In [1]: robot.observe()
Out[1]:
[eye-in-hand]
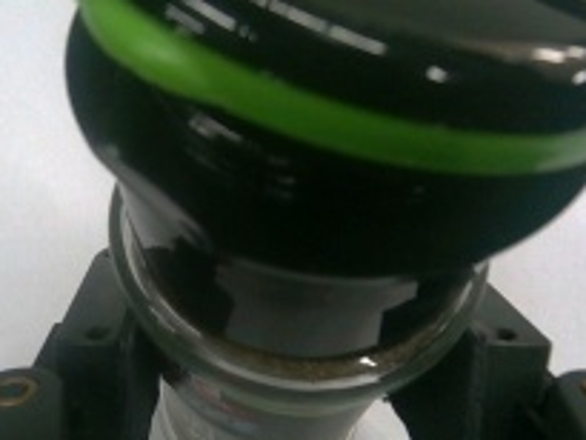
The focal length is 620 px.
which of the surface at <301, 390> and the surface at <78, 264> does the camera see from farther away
surface at <78, 264>
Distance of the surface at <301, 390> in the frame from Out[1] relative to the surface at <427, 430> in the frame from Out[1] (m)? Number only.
0.031
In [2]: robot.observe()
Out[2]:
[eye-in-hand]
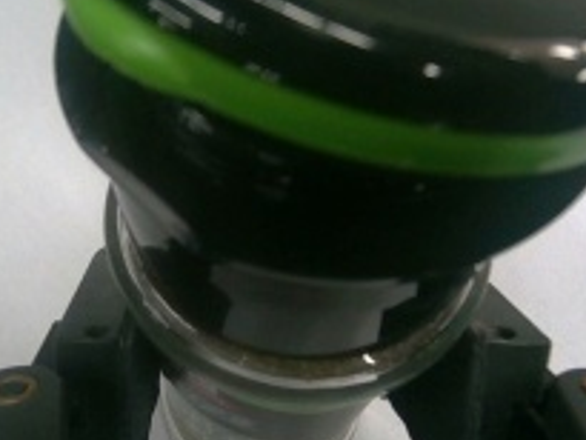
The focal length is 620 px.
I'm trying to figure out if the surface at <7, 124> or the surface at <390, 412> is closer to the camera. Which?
surface at <390, 412>
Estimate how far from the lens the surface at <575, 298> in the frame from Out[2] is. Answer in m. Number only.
0.156
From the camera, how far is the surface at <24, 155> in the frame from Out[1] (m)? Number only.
0.164
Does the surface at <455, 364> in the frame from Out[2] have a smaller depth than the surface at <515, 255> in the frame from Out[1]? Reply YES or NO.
YES
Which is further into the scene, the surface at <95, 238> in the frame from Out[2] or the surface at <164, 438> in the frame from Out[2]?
surface at <95, 238> in the frame from Out[2]
